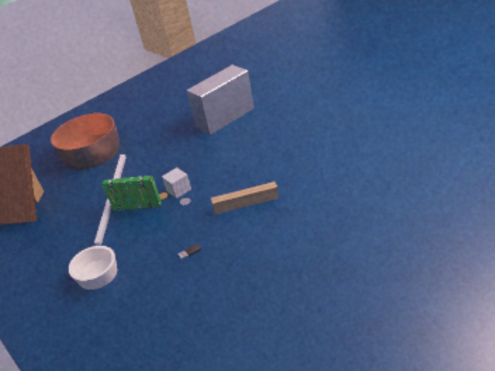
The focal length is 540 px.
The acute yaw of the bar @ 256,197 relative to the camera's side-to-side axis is 11 deg.
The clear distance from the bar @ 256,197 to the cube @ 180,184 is 7.8 centimetres.
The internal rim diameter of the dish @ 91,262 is 6.6 centimetres.
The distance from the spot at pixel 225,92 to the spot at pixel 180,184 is 24.5 centimetres.
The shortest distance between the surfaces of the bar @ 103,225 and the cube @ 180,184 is 10.1 centimetres.
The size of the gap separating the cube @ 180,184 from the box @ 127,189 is 2.5 centimetres.
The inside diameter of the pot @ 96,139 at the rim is 12.9 centimetres.
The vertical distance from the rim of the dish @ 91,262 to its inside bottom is 2.3 centimetres.
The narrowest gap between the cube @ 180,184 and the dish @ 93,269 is 16.8 centimetres.
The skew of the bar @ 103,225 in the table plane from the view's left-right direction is 90 deg.
